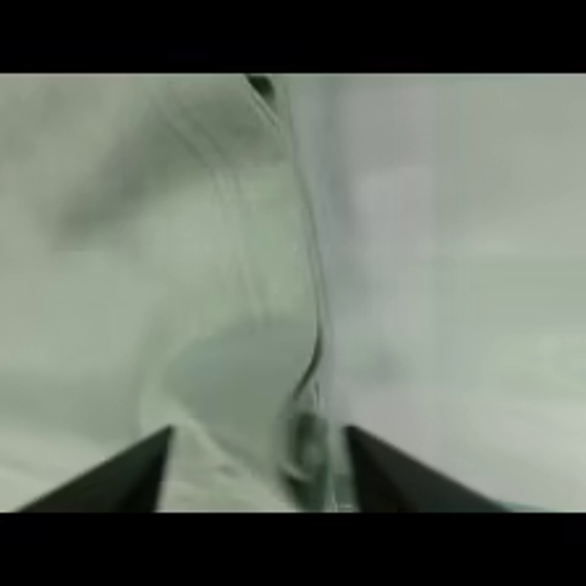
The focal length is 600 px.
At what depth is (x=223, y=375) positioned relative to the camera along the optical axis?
22.4cm

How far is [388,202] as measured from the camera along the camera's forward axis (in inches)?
6.30

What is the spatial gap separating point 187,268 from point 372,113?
83 mm

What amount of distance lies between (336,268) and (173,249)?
0.057 m

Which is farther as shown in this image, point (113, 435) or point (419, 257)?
point (113, 435)

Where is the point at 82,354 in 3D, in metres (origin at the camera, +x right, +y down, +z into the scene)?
(-0.071, 0.012, 0.247)

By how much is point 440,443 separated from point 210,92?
0.131 m

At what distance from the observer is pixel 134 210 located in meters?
0.199

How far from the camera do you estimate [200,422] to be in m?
0.242

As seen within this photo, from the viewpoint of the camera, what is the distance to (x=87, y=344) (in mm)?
243

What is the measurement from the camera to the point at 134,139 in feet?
0.602

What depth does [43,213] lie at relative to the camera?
0.214 m

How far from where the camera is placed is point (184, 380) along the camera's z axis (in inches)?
9.19

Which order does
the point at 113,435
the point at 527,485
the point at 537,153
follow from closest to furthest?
the point at 537,153, the point at 527,485, the point at 113,435

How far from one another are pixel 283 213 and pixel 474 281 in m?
0.058

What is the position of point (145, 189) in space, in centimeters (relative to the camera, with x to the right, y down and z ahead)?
(-3.5, -4.4, 19.3)

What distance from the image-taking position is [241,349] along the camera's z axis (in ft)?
0.703

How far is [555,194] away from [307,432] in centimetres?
12.0

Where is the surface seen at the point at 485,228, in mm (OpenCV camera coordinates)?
(59, -25, 153)

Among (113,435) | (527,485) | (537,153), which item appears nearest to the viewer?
(537,153)

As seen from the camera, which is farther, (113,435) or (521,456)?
(113,435)

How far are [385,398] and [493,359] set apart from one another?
0.124 ft
